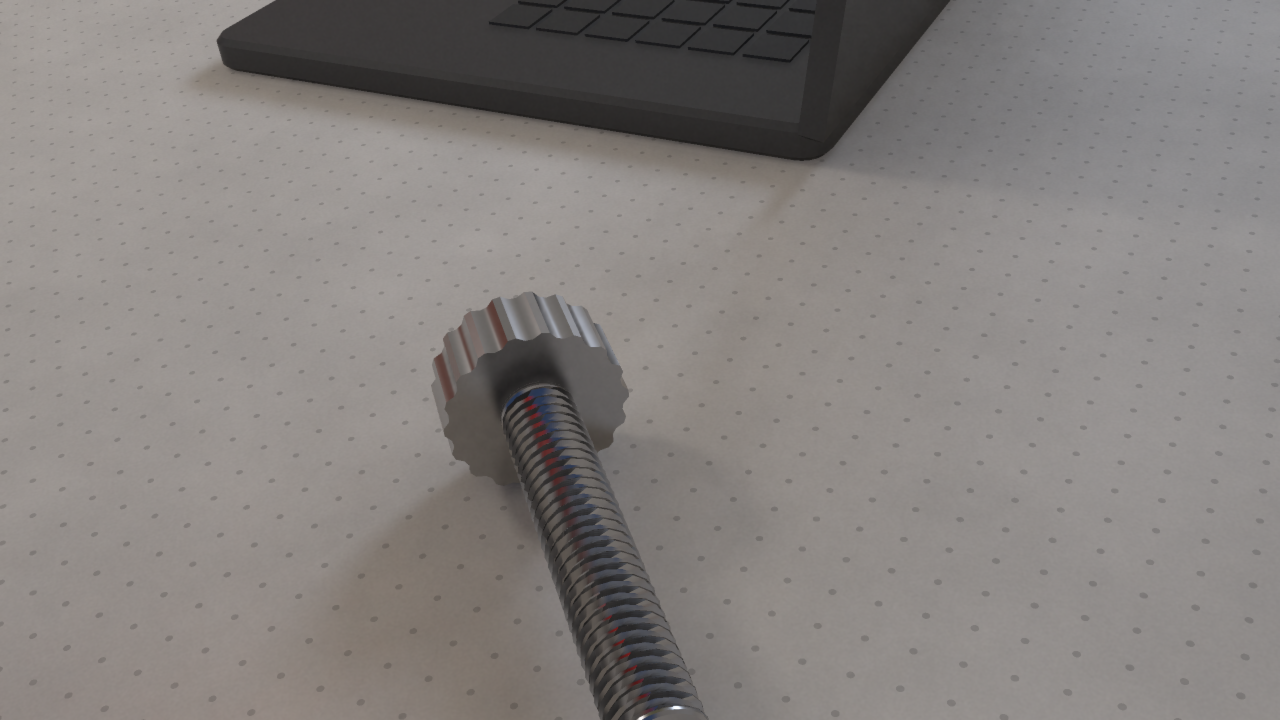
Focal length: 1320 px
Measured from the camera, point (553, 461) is 24.4cm away.
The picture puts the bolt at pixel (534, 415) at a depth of 25.5cm.
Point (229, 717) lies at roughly 23.5cm from the camera.
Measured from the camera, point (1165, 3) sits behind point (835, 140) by 6.4cm.
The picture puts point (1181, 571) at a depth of 24.3cm.
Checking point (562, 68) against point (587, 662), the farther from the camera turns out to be point (562, 68).
